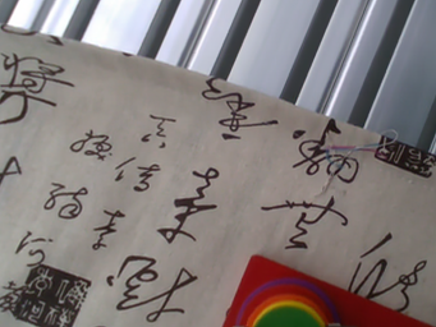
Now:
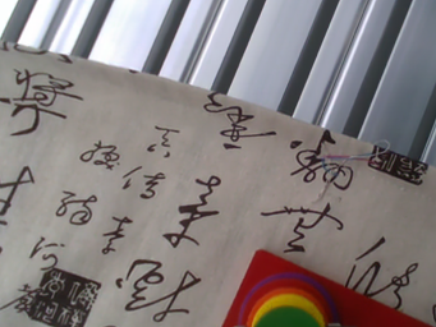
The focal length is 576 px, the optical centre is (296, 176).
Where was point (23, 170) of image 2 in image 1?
[10, 161]
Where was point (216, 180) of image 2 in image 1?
[214, 172]
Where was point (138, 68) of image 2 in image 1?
[133, 52]
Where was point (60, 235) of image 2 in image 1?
[48, 230]
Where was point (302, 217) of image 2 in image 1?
[304, 212]
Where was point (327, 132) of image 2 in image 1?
[332, 121]
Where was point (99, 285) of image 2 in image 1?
[88, 283]
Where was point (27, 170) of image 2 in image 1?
[14, 161]
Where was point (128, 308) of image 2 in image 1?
[119, 307]
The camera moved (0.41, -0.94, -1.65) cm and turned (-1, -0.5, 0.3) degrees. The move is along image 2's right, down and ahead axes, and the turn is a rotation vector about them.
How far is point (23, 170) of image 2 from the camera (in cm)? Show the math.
Match in image 1: (10, 161)
Lens distortion: small
Without the rotation = (10, 161) rotated by (1, 0.5, -0.3) degrees = (16, 152)
Shift in y = 152 − 170 = -18 px
Pixels from centre = 152 − 176 = -24 px
Depth = (focal length × move down − pixels from centre × move ahead) ÷ shift = (576 × (-0.94) − (-24) × (-1.65)) ÷ (-18) = (-541.44 − 39.6) ÷ (-18) = -581.04 ÷ (-18) = 32.3 cm
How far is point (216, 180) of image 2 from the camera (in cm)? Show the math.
Match in image 1: (214, 172)
Lens distortion: small
Without the rotation = (214, 172) rotated by (1, 0.5, -0.3) degrees = (219, 162)
Shift in y = 162 − 180 = -18 px
Pixels from centre = 162 − 176 = -14 px
Depth = (focal length × move down − pixels from centre × move ahead) ÷ shift = (576 × (-0.94) − (-14) × (-1.65)) ÷ (-18) = (-541.44 − 23.1) ÷ (-18) = -564.54 ÷ (-18) = 31.4 cm
